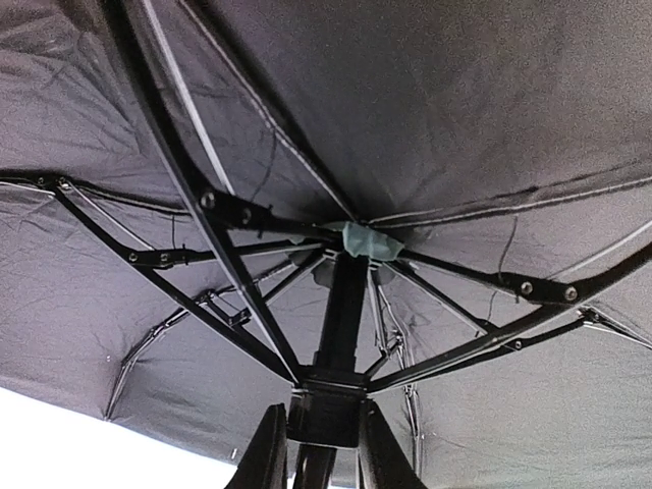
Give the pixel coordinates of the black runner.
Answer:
(326, 406)

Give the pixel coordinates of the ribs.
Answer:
[205,256]

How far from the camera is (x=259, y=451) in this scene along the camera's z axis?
0.068 m
